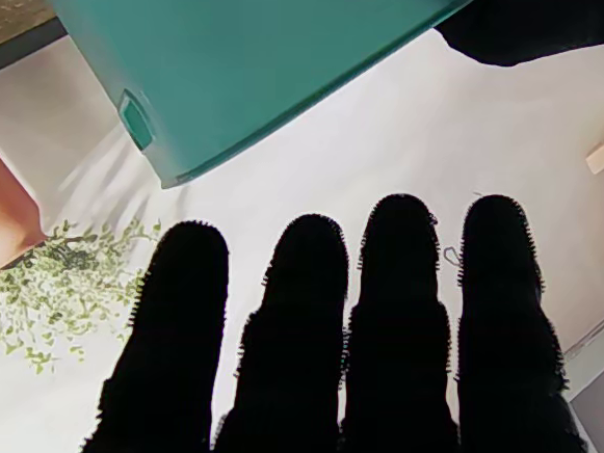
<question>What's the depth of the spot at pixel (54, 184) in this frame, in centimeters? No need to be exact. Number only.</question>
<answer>58</answer>
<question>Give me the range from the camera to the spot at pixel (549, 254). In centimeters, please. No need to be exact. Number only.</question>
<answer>73</answer>
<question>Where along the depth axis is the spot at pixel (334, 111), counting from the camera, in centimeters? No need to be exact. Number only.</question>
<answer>65</answer>
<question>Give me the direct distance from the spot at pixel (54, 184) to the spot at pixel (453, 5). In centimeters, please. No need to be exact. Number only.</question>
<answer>43</answer>
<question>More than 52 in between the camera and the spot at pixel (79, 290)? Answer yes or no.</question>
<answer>No</answer>
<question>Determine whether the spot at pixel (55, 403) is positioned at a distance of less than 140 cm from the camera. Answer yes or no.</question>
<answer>Yes</answer>
